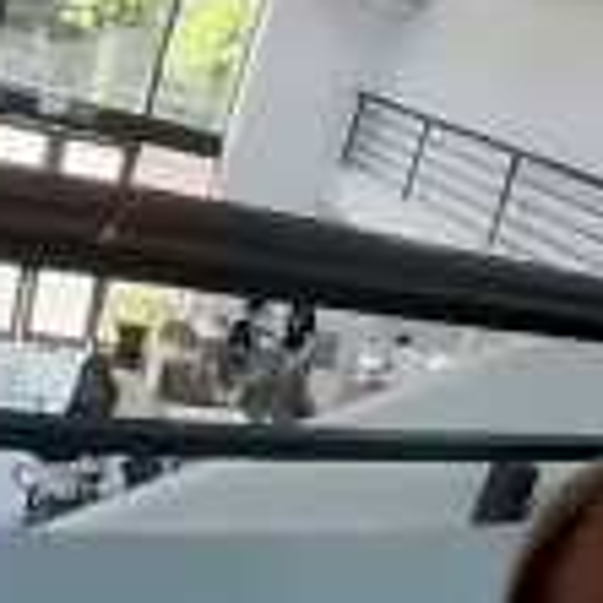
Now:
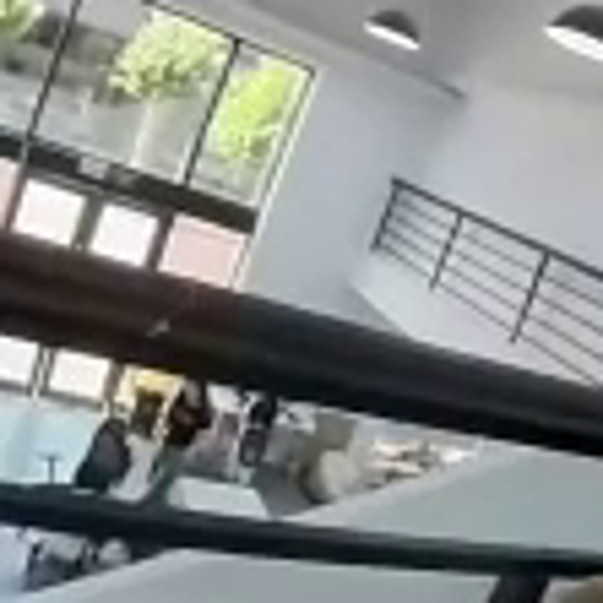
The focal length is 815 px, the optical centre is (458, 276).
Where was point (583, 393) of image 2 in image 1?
[563, 278]
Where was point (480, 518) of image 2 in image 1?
[469, 412]
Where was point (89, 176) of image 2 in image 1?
[49, 114]
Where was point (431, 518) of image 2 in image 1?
[420, 415]
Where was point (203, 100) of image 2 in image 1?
[159, 27]
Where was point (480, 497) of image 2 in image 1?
[467, 394]
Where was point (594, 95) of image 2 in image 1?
out of view
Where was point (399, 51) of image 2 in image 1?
out of view
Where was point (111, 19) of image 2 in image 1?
out of view
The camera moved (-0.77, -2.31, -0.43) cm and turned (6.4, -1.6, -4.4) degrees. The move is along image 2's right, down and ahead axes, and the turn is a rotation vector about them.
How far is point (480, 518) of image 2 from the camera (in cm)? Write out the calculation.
In image 1: (469, 412)
Lens distortion: small
With the camera's turn undone = (469, 412) rotated by (-6.4, 1.6, 4.4) degrees = (478, 509)
Parallax in y = 509 − 518 = -9 px, too small to triangulate
Depth by eye ≈ 276.9 cm
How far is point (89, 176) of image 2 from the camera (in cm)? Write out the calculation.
In image 1: (49, 114)
Lens distortion: too large to triangulate
Depth by eye ≈ 699.1 cm
